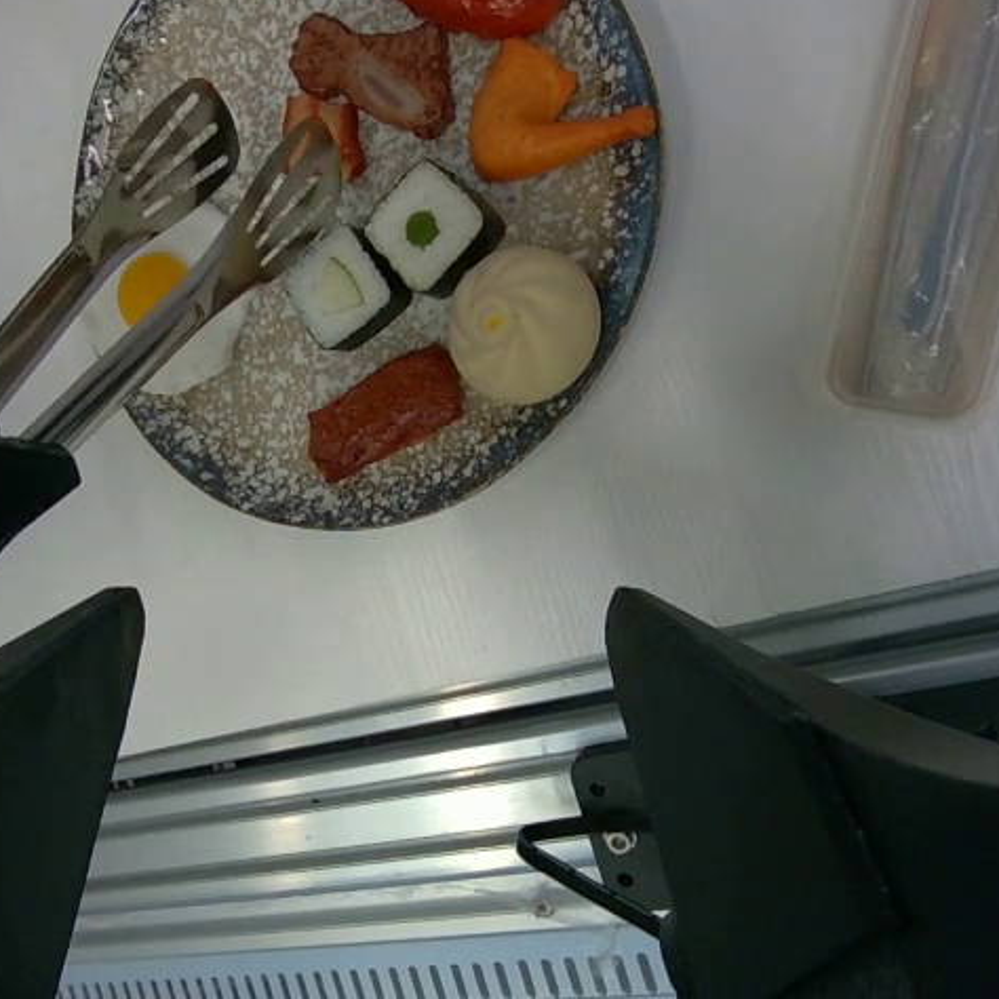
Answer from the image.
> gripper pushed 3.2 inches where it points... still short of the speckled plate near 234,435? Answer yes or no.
yes
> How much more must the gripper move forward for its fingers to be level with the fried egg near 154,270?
24.9 centimetres
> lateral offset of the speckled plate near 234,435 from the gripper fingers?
left by 6.7 centimetres
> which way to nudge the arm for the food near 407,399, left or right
right
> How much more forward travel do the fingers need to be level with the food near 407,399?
17.0 centimetres
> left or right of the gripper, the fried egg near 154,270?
left
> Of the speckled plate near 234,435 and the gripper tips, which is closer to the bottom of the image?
the gripper tips
